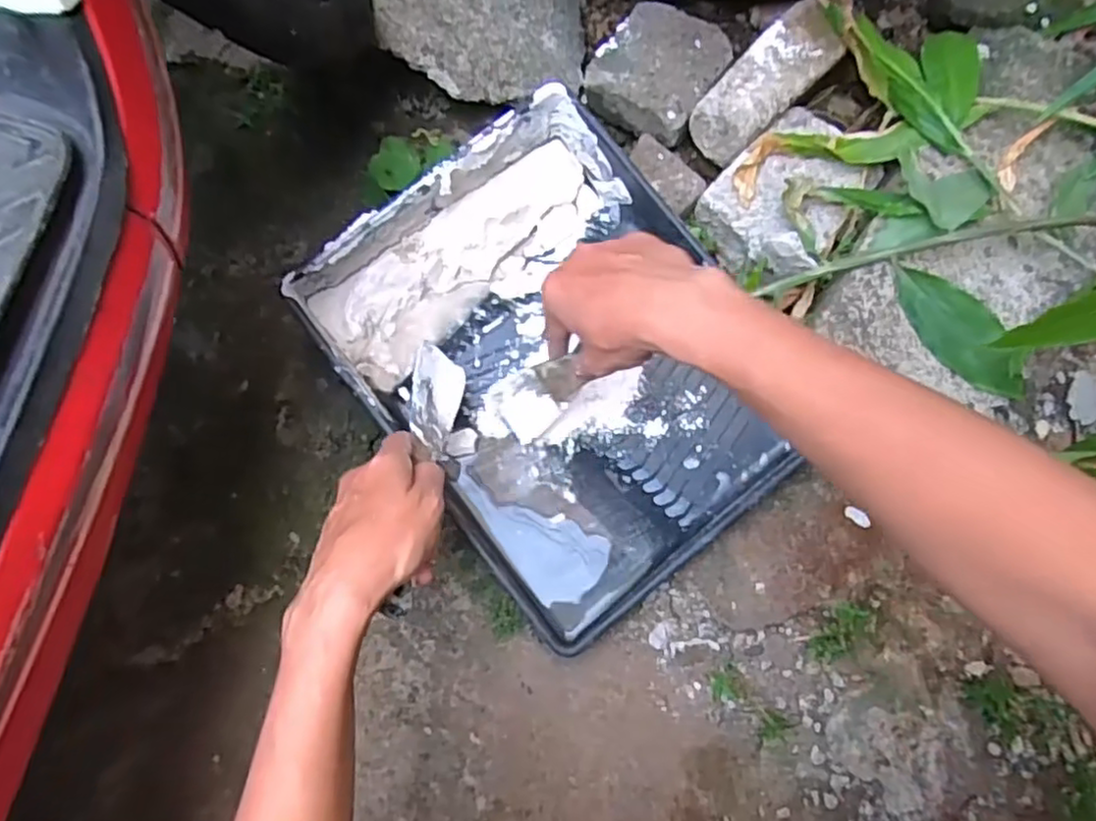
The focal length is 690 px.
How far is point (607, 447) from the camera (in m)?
0.497
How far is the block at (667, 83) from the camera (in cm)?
65.6
